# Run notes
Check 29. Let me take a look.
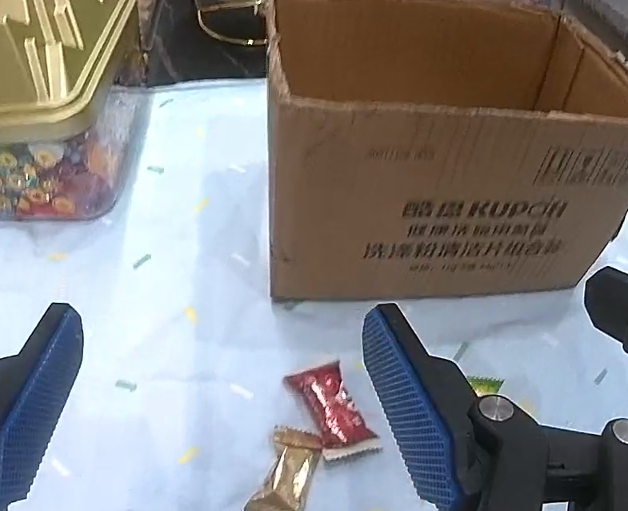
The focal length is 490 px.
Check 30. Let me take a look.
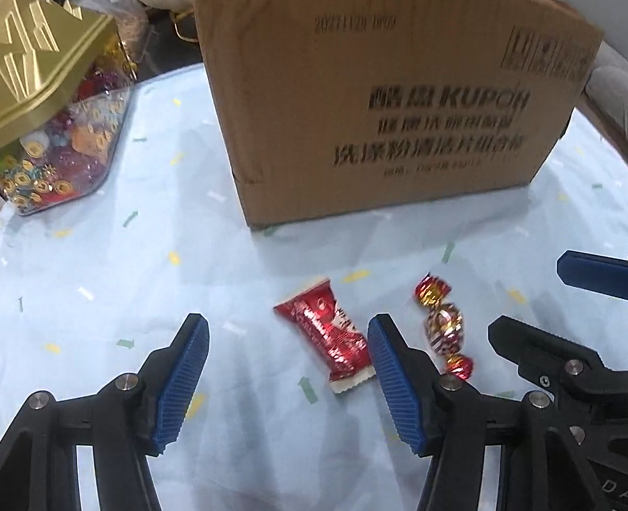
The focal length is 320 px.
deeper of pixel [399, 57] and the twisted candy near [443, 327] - the twisted candy near [443, 327]
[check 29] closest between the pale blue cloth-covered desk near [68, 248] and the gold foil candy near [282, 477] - the gold foil candy
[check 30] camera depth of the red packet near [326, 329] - 6.1 in
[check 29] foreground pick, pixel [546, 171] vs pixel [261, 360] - pixel [546, 171]
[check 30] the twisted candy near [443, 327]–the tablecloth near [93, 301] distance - 8.4 in
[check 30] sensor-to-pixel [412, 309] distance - 6.9 in
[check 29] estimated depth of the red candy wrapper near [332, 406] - 10.2 in
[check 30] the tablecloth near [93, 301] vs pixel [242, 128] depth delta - 1.7 in
